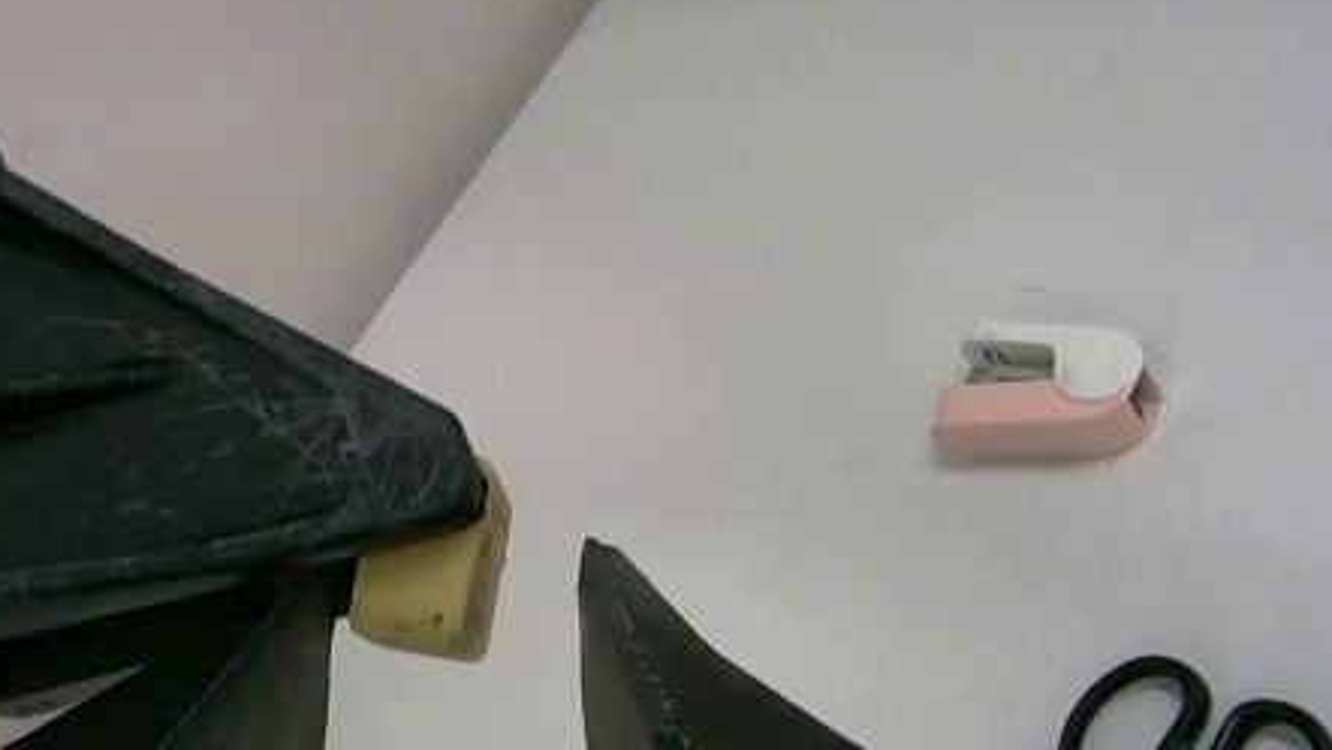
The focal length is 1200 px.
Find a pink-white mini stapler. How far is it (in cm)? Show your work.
Pixel: (1050, 390)
Edge pixels: (1048, 326), (1048, 456)
Size in the image = 456 − 326 = 130 px
Real size ≈ 4.1 cm
Depth = focal length × real size / size in the image = 1200 × 4.1 / 130 = 37.8 cm
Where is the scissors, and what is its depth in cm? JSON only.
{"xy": [1258, 715], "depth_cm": 29.3}
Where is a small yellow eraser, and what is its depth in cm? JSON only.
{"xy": [426, 594], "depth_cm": 13.2}
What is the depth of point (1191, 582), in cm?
32.8
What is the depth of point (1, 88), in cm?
62.2
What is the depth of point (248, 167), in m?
0.702
